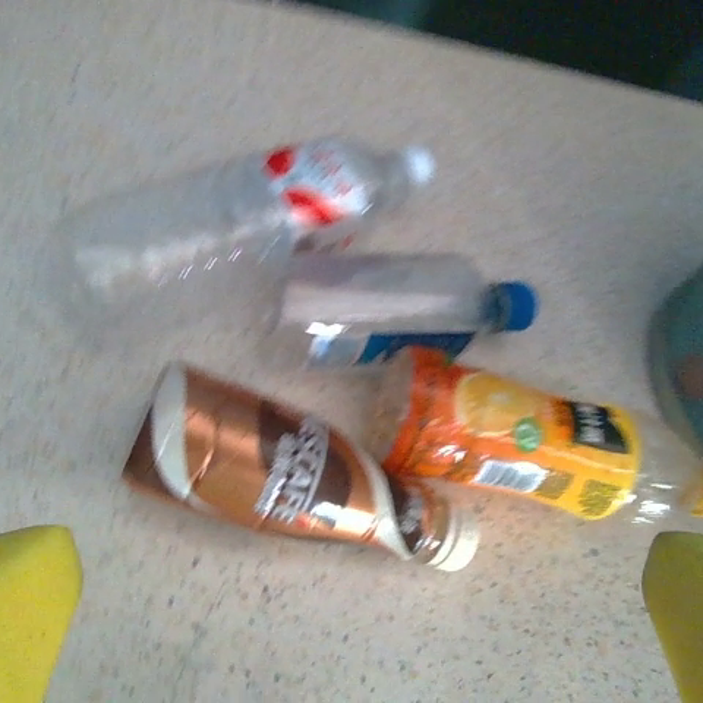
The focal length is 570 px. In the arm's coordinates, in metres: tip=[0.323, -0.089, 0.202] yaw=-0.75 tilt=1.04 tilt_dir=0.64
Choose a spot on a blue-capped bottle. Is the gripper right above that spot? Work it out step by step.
Blue-capped bottle: pixel (349, 311)
Going straight down, the gripper lands at: (231, 641)
Offset right in the image ≈ 0.035 m
Offset up in the image ≈ 0.147 m
Image right, in the arm's axes = (cos(yaw), sin(yaw)) = (cos(-0.75), sin(-0.75)) = (0.732, -0.682)
Image up, in the arm's axes = (-sin(yaw), cos(yaw)) = (0.682, 0.732)
Move = offset right · image right + offset up · image up = 0.035 · (0.732, -0.682) + 0.147 · (0.682, 0.732) = (0.126, 0.084) m
Target = tip + move = (0.323, -0.089) + (0.126, 0.084) = (0.449, -0.005) m
Length of the move = √(0.126² + 0.084²) = 0.151 m
Lined up (within 0.02 m)? 0.151 ≥ 0.02, so no
